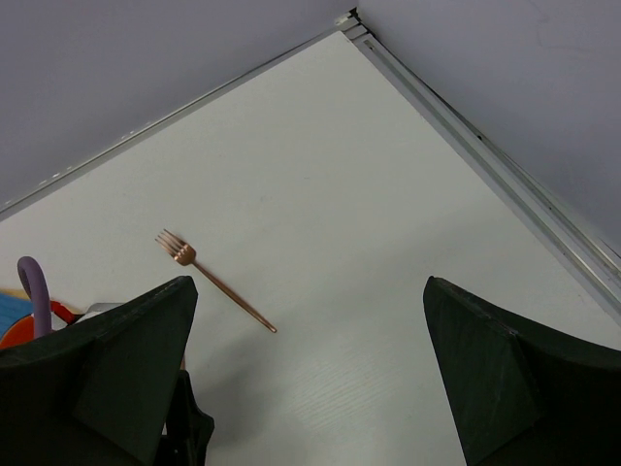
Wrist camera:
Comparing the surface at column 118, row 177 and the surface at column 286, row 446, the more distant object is the surface at column 118, row 177.
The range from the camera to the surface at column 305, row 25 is 66 centimeters.
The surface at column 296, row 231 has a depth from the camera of 48 centimeters.
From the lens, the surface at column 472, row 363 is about 10 centimeters away.
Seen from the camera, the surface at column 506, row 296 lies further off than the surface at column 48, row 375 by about 32 centimeters.
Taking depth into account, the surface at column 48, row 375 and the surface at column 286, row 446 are 36 centimeters apart.
